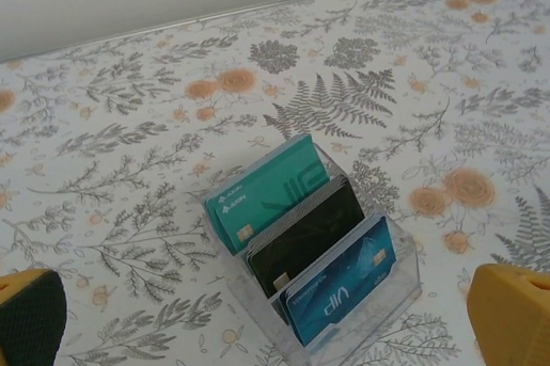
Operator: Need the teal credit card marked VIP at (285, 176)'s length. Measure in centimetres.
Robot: 9.0 centimetres
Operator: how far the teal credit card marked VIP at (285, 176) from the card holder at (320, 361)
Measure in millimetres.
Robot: 121 millimetres
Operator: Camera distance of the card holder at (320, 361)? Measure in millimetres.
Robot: 268 millimetres
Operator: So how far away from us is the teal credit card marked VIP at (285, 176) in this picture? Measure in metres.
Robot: 0.293 metres
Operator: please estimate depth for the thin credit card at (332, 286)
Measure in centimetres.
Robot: 26.6 centimetres
